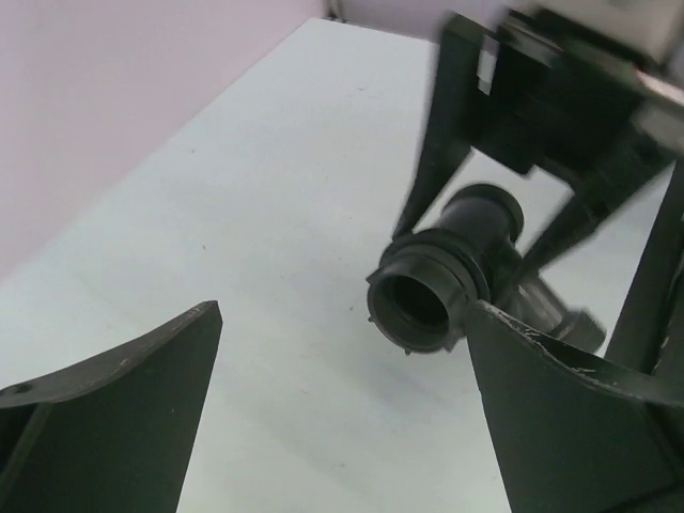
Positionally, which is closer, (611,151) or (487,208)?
(611,151)

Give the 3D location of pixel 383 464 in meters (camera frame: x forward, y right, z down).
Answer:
(0.387, 0.035, 0.190)

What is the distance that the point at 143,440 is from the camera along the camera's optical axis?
96 mm

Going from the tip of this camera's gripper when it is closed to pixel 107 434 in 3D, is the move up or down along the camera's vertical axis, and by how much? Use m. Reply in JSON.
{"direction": "down", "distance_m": 0.017}

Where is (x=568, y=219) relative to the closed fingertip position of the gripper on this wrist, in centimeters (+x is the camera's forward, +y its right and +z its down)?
(4.0, 10.3, -3.6)

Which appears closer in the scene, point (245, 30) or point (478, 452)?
point (478, 452)

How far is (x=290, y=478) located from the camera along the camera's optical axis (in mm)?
392

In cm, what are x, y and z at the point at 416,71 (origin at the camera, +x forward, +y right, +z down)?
(73.7, 12.5, -33.5)

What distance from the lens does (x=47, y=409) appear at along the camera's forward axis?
6.6 cm

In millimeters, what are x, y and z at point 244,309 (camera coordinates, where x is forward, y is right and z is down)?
(508, -123, 60)

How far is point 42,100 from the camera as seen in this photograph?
0.538 metres

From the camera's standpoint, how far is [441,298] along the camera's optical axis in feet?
0.680

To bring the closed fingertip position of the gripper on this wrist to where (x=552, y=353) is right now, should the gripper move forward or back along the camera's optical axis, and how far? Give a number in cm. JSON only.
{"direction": "back", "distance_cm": 5.2}

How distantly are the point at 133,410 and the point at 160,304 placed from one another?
18.87 inches

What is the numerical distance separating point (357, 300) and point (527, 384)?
0.390 meters

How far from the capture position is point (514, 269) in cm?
21.8

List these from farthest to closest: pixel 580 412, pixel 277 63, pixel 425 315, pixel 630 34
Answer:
pixel 277 63, pixel 425 315, pixel 630 34, pixel 580 412

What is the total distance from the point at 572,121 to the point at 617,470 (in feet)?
0.526

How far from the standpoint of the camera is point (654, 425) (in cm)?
5.9

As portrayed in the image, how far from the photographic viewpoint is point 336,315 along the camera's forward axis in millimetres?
483

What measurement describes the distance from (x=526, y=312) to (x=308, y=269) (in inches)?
12.64

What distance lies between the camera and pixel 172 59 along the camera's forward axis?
2.180 feet

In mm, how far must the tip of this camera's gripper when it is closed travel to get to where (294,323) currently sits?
346

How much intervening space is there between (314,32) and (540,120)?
2.684ft

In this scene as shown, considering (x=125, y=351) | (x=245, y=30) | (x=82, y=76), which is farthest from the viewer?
(x=245, y=30)

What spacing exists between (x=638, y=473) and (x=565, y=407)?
0.019m
